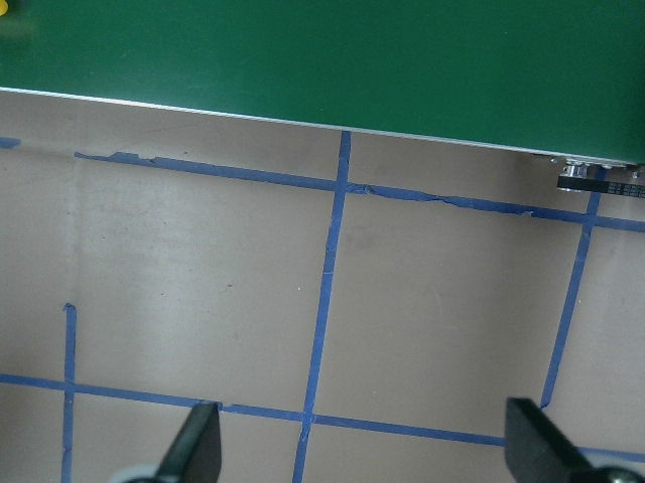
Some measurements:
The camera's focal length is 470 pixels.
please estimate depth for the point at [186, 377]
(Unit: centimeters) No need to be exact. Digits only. 47
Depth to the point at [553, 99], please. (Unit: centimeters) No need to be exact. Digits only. 35
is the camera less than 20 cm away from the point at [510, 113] no
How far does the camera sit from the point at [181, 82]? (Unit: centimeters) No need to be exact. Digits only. 35
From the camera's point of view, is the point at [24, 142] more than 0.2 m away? yes
